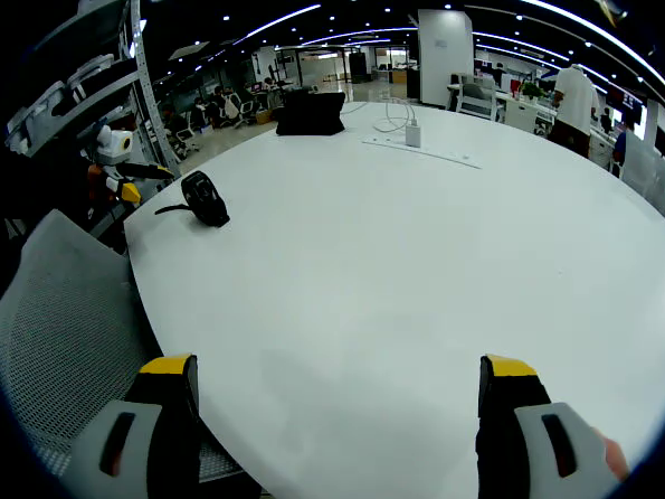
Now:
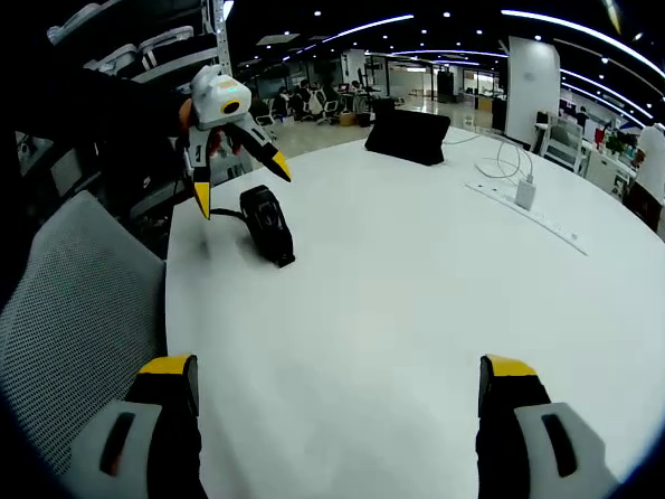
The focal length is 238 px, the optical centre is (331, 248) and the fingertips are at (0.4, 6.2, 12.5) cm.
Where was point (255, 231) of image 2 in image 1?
[196, 205]
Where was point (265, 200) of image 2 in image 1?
[200, 179]
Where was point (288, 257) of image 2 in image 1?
[224, 218]
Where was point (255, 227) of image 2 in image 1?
[196, 200]
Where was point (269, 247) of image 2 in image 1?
[210, 214]
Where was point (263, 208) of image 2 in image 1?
[199, 184]
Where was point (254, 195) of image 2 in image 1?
[191, 178]
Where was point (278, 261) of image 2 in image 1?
[218, 223]
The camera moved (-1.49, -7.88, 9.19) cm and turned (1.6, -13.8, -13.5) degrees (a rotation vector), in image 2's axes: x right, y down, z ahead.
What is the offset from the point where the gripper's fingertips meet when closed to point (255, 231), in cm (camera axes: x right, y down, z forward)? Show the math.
Same point in image 1: (196, 205)
Lens distortion: too large to triangulate
Depth by eye ≈ 29.4 cm
Right of the camera ≈ -9.7 cm
Down from the camera ≈ -2.2 cm
Offset = (right, down, depth) − fingertips = (-9.7, -2.2, 29.4) − (0.4, 6.2, 12.5) = (-10.1, -8.4, 16.9) cm
Is that point where the fingertips would close? no
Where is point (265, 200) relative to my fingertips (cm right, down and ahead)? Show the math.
Same point in image 1: (200, 179)
Lens distortion: too large to triangulate
Depth by eye ≈ 28.4 cm
Right of the camera ≈ -8.2 cm
Down from the camera ≈ -5.9 cm
Offset = (right, down, depth) − fingertips = (-8.2, -5.9, 28.4) − (0.4, 6.2, 12.5) = (-8.6, -12.1, 15.9) cm
Is that point where the fingertips would close? no
